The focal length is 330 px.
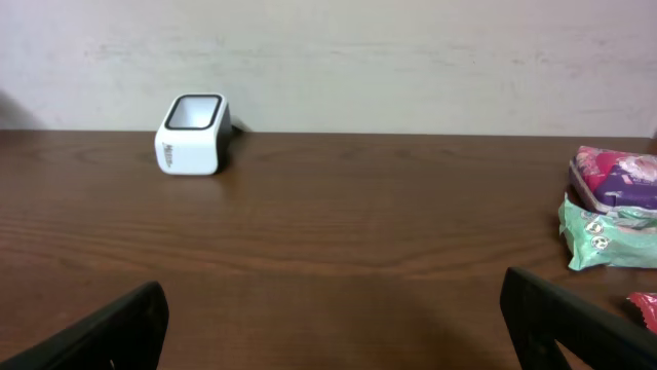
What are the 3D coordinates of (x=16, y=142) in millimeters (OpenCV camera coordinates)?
(-547, -73, 585)

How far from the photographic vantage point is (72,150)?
556 millimetres

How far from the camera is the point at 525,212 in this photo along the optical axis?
1.333ft

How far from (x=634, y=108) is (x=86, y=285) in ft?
2.709

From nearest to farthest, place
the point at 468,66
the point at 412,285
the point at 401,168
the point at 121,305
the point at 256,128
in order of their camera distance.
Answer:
1. the point at 121,305
2. the point at 412,285
3. the point at 401,168
4. the point at 468,66
5. the point at 256,128

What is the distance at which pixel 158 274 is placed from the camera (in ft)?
1.057

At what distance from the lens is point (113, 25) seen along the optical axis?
0.528 metres

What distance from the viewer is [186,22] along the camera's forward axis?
52.1 centimetres

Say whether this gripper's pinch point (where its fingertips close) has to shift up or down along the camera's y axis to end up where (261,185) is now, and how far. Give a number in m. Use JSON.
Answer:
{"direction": "up", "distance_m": 0.032}

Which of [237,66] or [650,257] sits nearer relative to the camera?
[650,257]

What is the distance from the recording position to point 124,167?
0.507 meters

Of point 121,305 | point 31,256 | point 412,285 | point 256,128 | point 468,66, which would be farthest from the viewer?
point 256,128

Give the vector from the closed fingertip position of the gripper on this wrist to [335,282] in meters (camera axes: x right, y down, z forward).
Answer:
(0.009, 0.058, 0.220)

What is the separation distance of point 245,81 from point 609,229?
0.526 meters

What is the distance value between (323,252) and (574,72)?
1.691ft

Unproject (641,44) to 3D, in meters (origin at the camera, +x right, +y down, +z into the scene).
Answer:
(0.490, -0.215, 0.514)

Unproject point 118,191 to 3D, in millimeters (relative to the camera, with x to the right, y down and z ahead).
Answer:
(-282, 11, 451)

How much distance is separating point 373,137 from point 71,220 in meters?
0.458

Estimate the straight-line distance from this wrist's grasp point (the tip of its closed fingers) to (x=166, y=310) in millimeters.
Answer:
46

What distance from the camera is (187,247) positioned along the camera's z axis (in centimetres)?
35.7

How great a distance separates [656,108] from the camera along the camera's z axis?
56.2cm

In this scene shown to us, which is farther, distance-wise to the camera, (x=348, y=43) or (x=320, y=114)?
(x=320, y=114)

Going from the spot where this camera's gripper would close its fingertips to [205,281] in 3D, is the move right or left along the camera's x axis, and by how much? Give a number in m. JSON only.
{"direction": "left", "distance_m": 0.114}

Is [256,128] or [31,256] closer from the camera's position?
[31,256]

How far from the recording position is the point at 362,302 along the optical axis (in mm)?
294

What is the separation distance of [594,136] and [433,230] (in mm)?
441

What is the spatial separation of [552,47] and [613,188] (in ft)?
0.905
